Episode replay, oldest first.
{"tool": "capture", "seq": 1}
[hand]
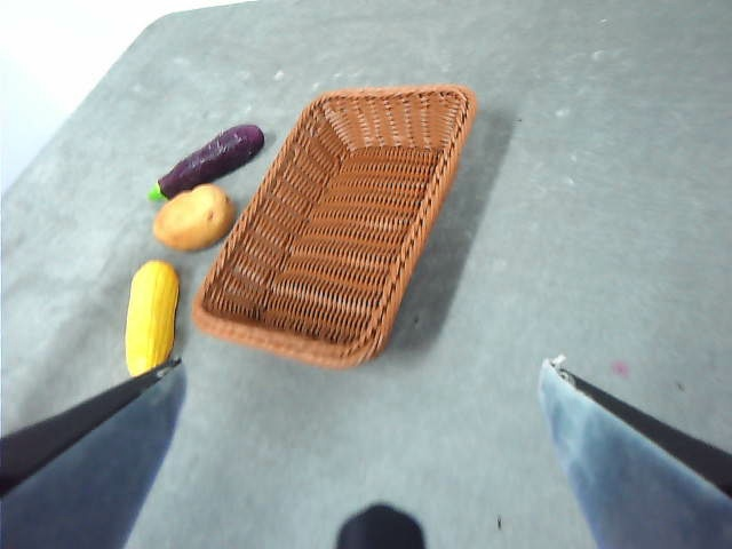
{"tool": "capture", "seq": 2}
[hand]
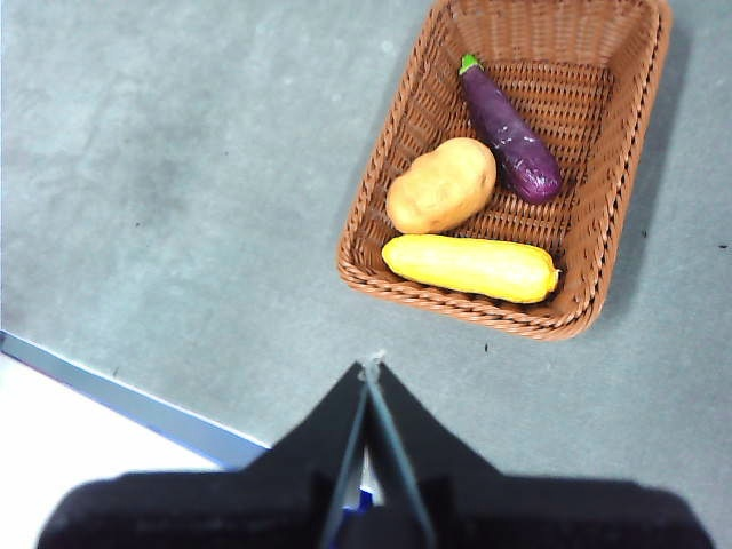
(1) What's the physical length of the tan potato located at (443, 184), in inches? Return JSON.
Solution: {"estimate_in": 3.6}
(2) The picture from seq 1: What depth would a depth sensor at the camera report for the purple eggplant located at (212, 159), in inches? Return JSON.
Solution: {"estimate_in": 24.6}
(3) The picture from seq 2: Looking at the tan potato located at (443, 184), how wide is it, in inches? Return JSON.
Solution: {"estimate_in": 2.3}
